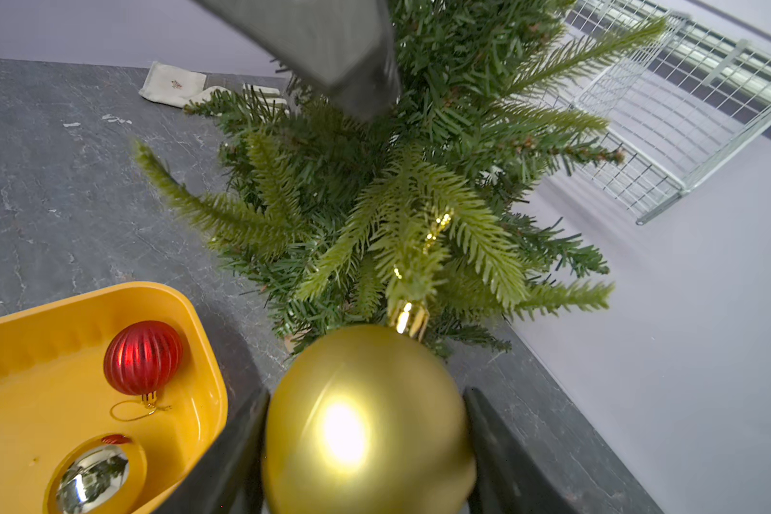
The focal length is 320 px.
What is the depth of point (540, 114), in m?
0.205
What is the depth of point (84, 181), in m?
0.412
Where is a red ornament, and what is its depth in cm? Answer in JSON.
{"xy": [142, 357], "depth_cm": 26.4}
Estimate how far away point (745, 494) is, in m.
0.352
